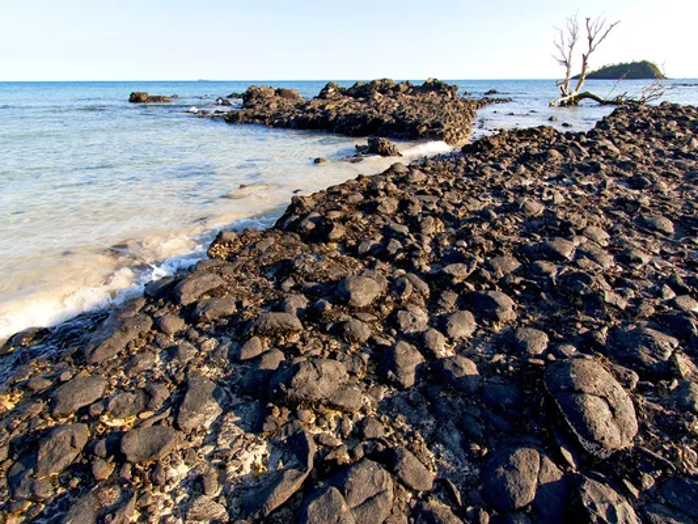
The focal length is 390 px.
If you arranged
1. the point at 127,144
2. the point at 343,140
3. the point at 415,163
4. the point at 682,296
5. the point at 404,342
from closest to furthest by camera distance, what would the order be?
the point at 404,342
the point at 682,296
the point at 415,163
the point at 127,144
the point at 343,140

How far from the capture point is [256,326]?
11.0 feet

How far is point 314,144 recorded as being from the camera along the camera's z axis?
15.7 metres

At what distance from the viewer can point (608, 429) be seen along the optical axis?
2.27m

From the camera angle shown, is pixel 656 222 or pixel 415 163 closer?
pixel 656 222

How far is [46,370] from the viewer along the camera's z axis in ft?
10.1

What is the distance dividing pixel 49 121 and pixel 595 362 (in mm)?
28409

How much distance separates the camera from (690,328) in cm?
324

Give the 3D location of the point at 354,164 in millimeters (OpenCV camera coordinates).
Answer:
(157, -2849, 11499)

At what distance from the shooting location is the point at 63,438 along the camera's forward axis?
2.37 m

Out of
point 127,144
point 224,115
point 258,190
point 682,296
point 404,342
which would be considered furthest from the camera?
point 224,115

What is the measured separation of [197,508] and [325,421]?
0.85 m

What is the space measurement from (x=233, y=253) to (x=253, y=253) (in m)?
0.29

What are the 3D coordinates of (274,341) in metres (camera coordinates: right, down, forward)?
(-0.62, 0.66, 3.28)

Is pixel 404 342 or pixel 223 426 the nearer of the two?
pixel 223 426

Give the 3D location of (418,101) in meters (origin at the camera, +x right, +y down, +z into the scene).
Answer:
(4.57, -10.54, 25.87)

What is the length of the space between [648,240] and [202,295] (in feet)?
18.1

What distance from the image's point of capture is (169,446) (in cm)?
236

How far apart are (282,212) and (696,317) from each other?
18.9 ft

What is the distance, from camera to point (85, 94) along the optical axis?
5557 cm

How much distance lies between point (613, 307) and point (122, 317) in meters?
4.52

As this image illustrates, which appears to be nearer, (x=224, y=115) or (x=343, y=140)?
(x=343, y=140)

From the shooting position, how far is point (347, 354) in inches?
122
